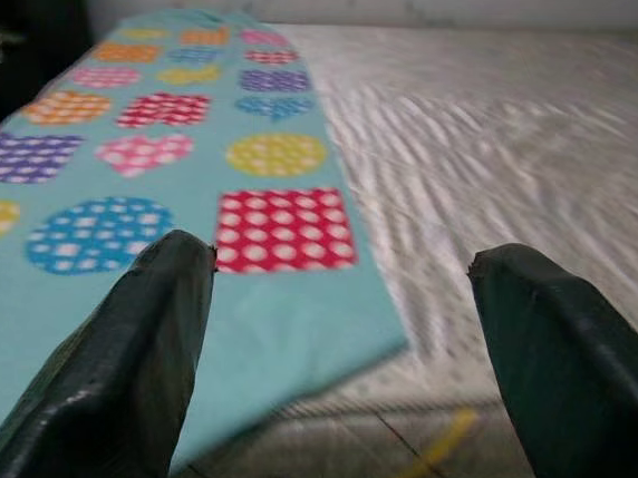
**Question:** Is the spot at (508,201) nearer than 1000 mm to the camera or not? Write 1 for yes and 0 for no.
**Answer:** 1

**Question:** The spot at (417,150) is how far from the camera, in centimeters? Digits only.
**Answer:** 65.0

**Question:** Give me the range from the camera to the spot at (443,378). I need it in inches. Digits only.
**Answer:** 12.9

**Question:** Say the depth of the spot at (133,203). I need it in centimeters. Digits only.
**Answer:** 49.4

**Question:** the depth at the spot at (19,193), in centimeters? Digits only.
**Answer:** 50.0

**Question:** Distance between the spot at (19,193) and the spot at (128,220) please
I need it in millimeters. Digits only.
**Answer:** 146

